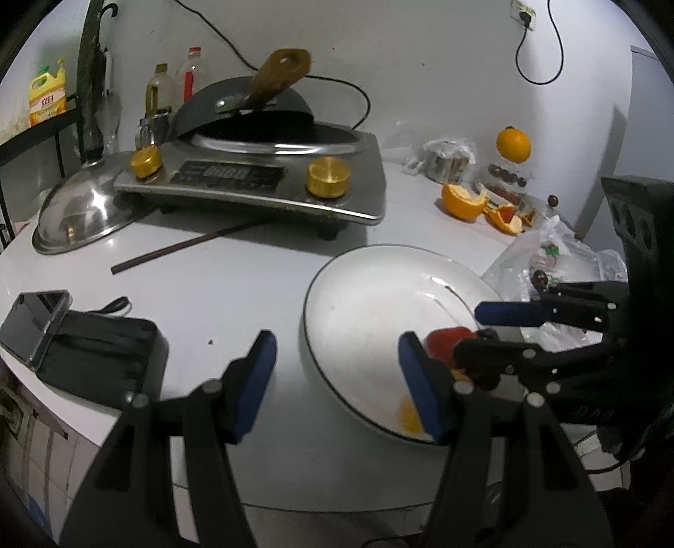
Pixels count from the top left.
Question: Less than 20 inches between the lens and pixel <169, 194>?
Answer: Yes

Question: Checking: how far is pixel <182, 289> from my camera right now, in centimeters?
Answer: 20.3

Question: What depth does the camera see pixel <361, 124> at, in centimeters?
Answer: 58.9

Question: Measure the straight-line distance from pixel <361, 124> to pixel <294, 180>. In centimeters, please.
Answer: 46.7

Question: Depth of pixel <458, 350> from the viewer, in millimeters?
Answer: 137

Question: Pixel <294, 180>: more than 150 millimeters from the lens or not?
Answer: Yes

